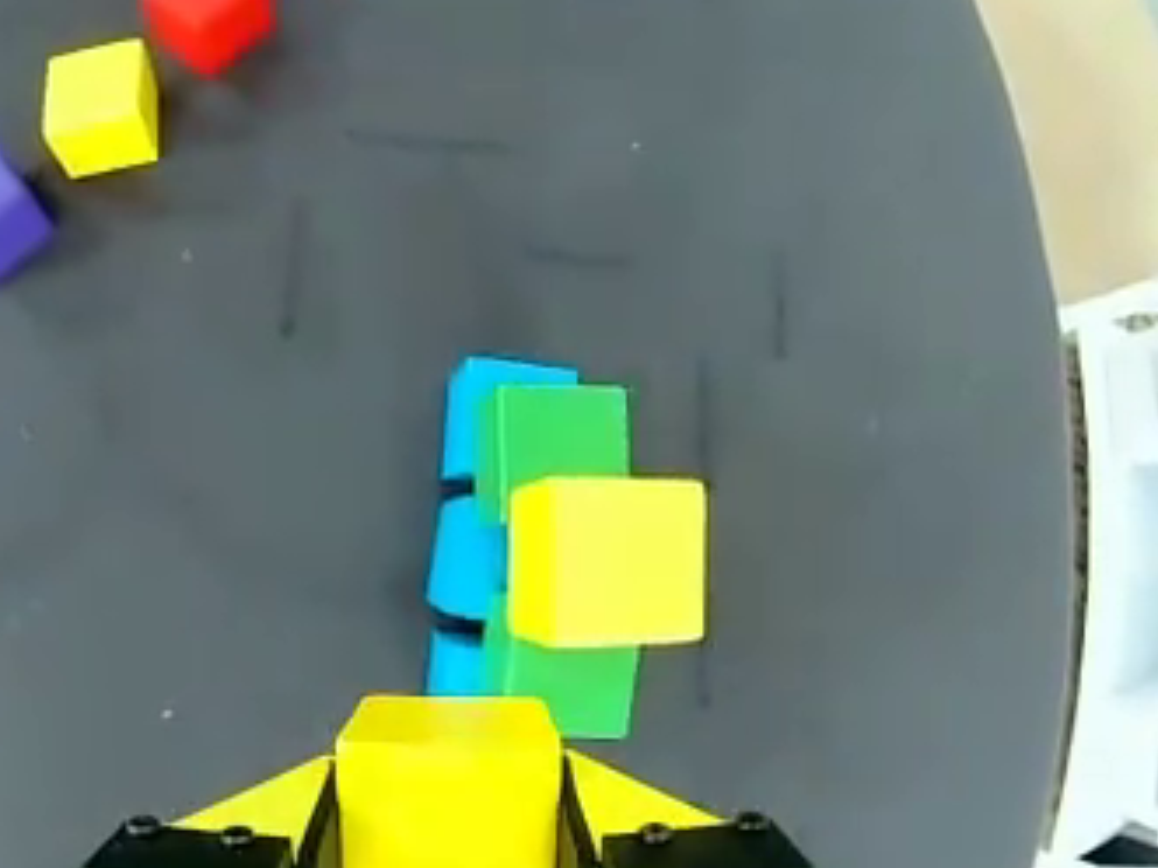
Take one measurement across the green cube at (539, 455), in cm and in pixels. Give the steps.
Actual size: about 3.2 cm
Opposite edges: (481, 455), (627, 455)
Size in pixels = 627 - 481 = 146 px
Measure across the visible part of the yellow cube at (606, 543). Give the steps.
Actual size: about 2.9 cm
Opposite edges: (606, 477), (606, 645)
Size in pixels = 645 - 477 = 168 px
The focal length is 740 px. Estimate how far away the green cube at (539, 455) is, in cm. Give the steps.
Distance = focal length * actual size / size in pixels = 740 * 3.2 / 146 = 16.2 cm
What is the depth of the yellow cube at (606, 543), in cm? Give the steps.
Distance = focal length * actual size / size in pixels = 740 * 2.9 / 168 = 12.8 cm
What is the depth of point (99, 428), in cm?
19.3
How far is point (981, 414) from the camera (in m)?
0.250
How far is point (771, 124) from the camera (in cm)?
24.0
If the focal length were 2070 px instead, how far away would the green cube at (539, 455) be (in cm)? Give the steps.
Distance = focal length * actual size / size in pixels = 2070 * 3.2 / 146 = 45.4 cm
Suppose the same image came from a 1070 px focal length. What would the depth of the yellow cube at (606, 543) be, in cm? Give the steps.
Distance = focal length * actual size / size in pixels = 1070 * 2.9 / 168 = 18.5 cm
